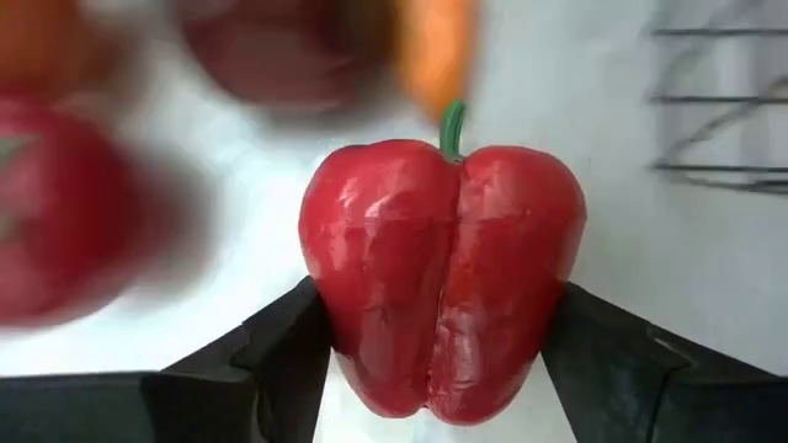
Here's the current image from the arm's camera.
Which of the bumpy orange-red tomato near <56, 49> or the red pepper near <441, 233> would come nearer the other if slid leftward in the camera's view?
the red pepper

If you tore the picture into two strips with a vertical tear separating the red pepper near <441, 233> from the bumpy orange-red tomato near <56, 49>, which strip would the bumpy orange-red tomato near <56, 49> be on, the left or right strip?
left

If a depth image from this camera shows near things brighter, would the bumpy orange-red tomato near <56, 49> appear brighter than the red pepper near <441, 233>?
no

